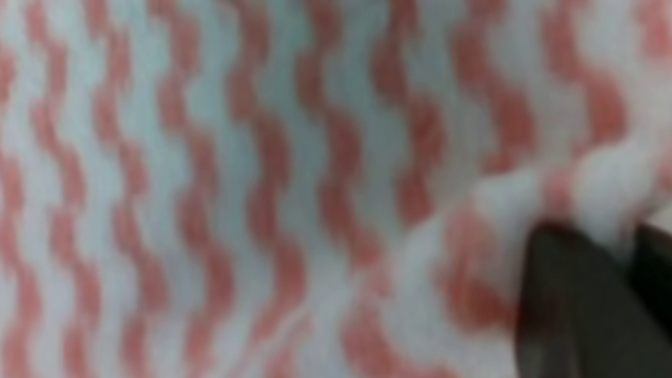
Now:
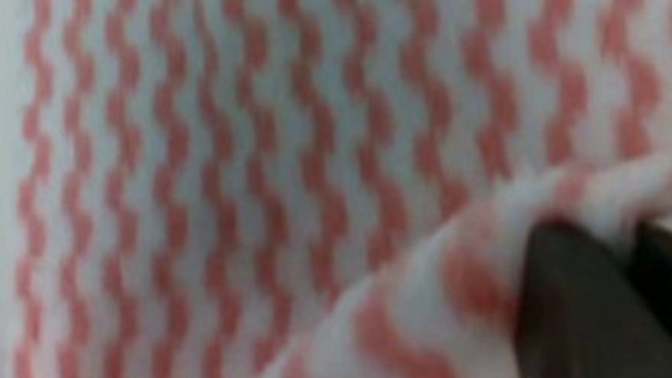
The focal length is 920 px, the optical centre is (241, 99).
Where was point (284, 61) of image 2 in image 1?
out of view
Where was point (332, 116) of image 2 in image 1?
out of view
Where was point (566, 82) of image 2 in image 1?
out of view
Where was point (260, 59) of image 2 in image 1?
out of view
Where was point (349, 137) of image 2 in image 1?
out of view
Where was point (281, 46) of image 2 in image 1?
out of view
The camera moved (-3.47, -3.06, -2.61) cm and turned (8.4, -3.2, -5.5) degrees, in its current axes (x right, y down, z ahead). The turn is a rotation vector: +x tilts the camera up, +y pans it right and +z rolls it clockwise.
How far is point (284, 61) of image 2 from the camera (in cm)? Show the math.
In image 1: out of view, so can't triangulate
Depth by eye ≈ 22.2 cm
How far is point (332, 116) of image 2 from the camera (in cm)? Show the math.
In image 1: out of view, so can't triangulate
Depth by eye ≈ 21.4 cm
